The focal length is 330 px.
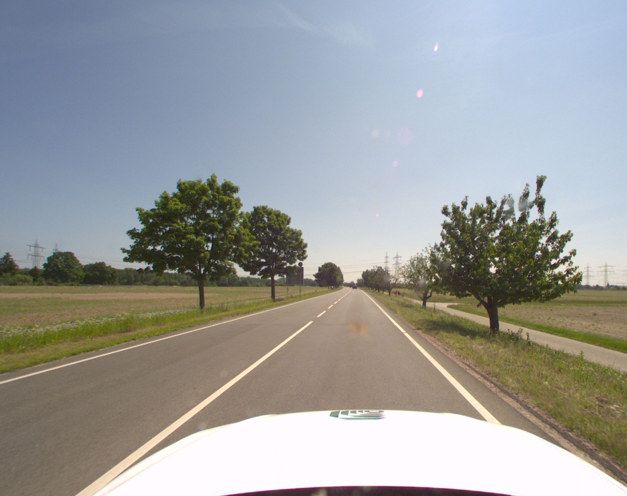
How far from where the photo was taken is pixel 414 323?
41.9 feet

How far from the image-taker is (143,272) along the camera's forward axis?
70.3ft

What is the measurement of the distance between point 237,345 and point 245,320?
22.5 feet

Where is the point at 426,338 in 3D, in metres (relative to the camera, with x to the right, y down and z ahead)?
(3.25, 2.54, 9.00)

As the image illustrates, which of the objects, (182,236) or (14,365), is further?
(182,236)

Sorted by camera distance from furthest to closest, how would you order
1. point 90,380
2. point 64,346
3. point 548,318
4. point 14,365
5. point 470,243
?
point 548,318 → point 470,243 → point 64,346 → point 14,365 → point 90,380

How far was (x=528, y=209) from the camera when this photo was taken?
12.1m

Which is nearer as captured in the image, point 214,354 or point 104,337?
point 214,354

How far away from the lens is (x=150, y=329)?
12796 millimetres

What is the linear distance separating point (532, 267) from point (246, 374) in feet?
31.1

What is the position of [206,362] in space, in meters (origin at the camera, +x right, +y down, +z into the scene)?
(-2.13, 2.31, 6.86)

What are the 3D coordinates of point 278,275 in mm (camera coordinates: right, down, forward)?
(-3706, 3150, 37507)

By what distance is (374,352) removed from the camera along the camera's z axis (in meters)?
7.27

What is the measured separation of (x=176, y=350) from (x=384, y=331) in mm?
5929

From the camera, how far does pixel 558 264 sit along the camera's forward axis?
10.9m

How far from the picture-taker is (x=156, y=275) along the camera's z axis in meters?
22.4

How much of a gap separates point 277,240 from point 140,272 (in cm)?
1576

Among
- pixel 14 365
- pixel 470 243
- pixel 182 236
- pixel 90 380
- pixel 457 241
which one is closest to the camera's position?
pixel 90 380

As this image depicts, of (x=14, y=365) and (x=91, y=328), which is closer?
(x=14, y=365)

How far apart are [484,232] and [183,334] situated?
11.7 meters

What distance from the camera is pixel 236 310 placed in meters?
20.7

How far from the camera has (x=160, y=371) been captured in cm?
633

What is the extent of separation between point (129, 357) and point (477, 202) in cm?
1333
